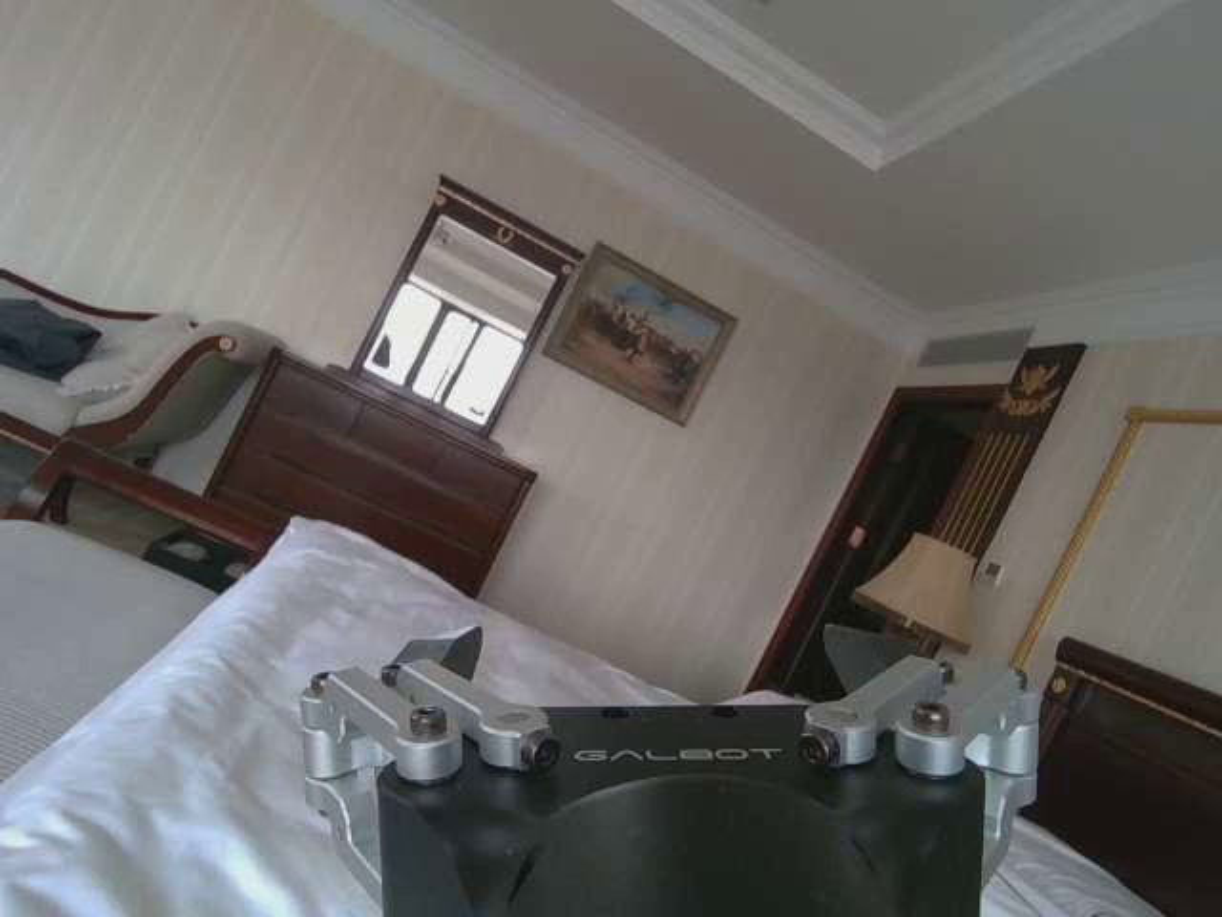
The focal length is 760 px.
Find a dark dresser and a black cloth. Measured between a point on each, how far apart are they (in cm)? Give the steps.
Dark dresser: at (325, 447), depth ≈ 296.6 cm
Black cloth: at (44, 344), depth ≈ 267.9 cm
Difference in the image plane ≈ 97.5 cm
Depth difference = 296.6 − 267.9 = 28.7 cm
Total distance = √(difference in the image plane² + depth difference²) = √(97.5² + 28.7²) = 101.6 cm
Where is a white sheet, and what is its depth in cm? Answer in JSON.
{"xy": [163, 810], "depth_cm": 59.3}
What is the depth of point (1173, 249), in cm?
247.6
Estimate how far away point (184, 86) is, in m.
3.16
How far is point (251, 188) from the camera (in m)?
3.25
